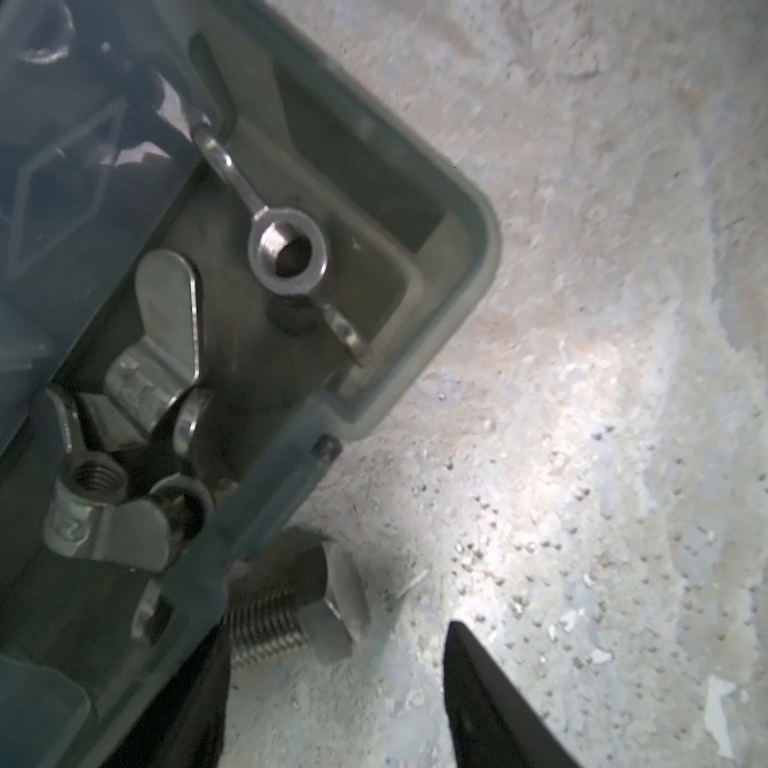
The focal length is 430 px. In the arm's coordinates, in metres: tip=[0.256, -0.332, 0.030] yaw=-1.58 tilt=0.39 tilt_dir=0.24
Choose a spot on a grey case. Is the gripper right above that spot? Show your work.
Grey case: at (477, 266)
Going straight down, the gripper lands at: (332, 633)
Offset right in the picture ≈ 0.023 m
Offset up in the picture ≈ 0.070 m
Picture right, in the arm's axes = (cos(yaw), sin(yaw)) = (cos(-1.58), sin(-1.58)) = (-0.009, -1.000)
Picture up, in the arm's axes = (-sin(yaw), cos(yaw)) = (1.000, -0.009)
Move = offset right * picture right + offset up * picture up = 0.023 * (-0.009, -1.000) + 0.070 * (1.000, -0.009) = (0.070, -0.024) m
Target = tip + move = (0.256, -0.332) + (0.070, -0.024) = (0.326, -0.356) m
Length of the move = sqrt(0.070^2 + (-0.024)^2) = 0.074 m
Lined up (within 0.02 m)? 0.074 >= 0.02, so no
